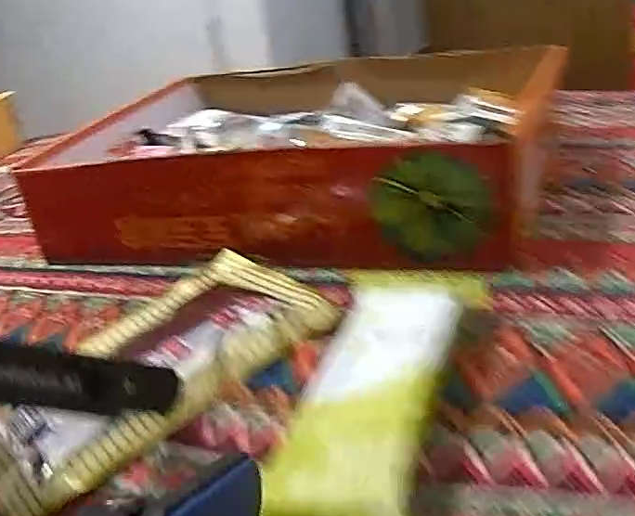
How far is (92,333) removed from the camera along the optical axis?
357 millimetres

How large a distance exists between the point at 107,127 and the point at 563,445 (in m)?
0.428

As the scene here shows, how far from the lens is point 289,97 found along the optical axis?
1.904 ft

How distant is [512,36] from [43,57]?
3.029m

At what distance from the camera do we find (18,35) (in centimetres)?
344.9

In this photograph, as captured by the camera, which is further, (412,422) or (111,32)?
(111,32)

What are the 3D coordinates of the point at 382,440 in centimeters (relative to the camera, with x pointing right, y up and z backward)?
(1.9, -5.5, -20.3)

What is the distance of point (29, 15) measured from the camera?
3363 mm

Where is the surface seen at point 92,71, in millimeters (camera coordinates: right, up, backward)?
(-1188, 947, -3350)

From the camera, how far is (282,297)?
12.97 inches

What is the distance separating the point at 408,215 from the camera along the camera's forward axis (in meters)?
0.329

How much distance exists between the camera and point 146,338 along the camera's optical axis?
319 mm

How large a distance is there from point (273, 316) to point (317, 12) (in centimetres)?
326.4

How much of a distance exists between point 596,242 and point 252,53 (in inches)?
110.96

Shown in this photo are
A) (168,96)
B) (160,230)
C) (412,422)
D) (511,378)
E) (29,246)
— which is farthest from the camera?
(168,96)

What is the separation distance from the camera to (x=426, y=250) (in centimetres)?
33.5

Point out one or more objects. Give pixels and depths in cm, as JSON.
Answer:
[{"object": "green packet", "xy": [362, 419], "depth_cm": 21.3}, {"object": "box", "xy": [278, 214], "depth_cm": 36.0}, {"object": "silver packet", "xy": [204, 344], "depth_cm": 30.4}]

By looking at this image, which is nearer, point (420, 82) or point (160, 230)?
point (160, 230)
